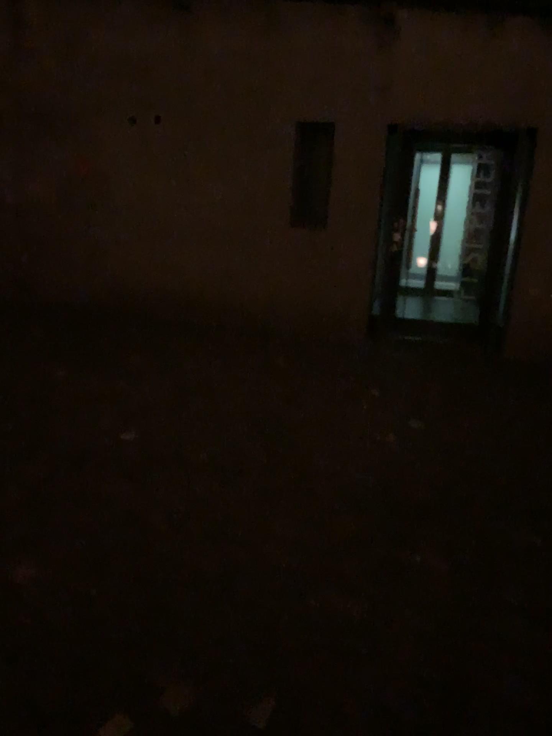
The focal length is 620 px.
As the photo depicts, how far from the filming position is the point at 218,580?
2.26 metres

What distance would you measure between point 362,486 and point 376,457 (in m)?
0.35

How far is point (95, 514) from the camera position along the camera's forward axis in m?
2.65

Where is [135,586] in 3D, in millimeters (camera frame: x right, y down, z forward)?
(-499, 809, 2207)

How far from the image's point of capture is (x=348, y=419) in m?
3.80

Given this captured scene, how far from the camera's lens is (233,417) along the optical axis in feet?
12.3

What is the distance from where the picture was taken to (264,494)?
113 inches

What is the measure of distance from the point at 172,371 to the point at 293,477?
5.64 ft

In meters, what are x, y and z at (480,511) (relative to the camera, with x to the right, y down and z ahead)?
(0.93, 0.69, 2.81)

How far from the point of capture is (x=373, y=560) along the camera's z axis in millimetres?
2418

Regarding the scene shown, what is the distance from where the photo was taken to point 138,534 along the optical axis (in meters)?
2.52

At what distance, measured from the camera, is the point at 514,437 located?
12.0 ft

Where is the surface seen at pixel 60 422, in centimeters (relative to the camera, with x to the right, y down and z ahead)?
(-123, 36, 354)

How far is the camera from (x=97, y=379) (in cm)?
423

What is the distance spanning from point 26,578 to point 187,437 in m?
1.33
